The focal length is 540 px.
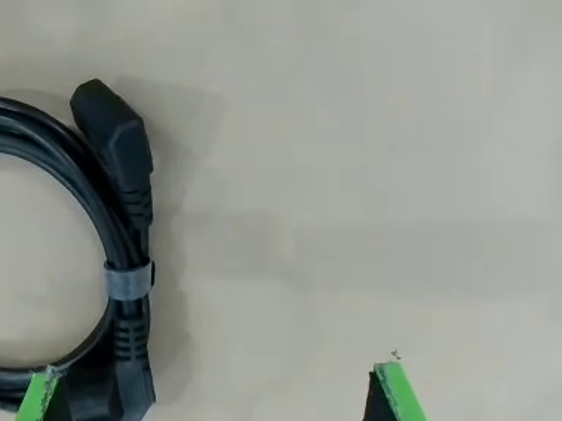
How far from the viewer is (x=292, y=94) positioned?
8.58 inches

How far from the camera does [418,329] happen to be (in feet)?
0.796

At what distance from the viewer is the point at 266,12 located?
211mm

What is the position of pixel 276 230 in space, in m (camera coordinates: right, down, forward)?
(-0.002, 0.008, 0.229)

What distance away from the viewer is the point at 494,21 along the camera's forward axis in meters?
0.216

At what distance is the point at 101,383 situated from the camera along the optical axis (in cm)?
21.0

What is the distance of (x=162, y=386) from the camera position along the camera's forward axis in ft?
0.793

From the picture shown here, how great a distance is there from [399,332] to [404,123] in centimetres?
9.5

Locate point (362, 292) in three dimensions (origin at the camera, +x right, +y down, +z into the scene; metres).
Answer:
(0.037, 0.036, 0.237)

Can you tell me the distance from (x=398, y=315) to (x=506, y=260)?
0.058 metres

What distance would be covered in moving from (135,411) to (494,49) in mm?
222

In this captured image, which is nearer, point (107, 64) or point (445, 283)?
point (107, 64)

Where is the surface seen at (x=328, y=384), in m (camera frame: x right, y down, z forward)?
(0.024, 0.082, 0.246)

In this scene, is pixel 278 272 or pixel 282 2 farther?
pixel 278 272

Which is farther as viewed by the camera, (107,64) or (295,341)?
(295,341)

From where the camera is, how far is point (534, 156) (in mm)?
229

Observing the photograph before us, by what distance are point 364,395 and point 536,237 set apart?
11.2cm

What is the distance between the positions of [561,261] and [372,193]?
105 millimetres

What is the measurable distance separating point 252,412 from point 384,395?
140 millimetres

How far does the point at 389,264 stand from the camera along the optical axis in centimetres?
23.5

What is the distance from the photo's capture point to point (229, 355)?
24.0 centimetres
